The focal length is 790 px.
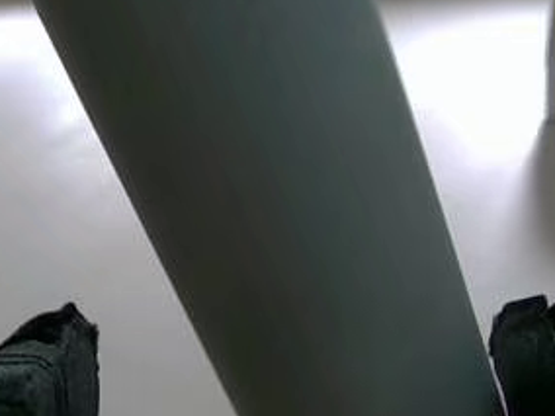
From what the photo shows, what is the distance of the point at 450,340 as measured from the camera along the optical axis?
0.08 metres

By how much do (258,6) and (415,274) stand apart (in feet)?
0.10

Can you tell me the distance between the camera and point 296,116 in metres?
0.07

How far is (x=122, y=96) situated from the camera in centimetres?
7.0

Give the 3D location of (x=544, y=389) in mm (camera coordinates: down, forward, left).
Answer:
(19, 84, -28)

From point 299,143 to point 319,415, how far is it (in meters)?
0.03

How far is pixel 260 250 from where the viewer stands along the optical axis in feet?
0.24

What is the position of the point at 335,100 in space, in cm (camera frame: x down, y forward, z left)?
(-1.0, 7.2, -0.5)

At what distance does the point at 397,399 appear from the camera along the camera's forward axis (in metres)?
0.08

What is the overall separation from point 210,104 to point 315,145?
10 millimetres

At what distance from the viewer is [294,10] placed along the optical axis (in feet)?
0.23

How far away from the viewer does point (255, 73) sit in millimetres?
68

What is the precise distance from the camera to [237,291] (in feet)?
0.24

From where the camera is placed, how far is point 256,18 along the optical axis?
6.8 cm

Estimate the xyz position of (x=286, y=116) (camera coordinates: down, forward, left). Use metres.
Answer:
(-0.008, 0.070, -0.001)
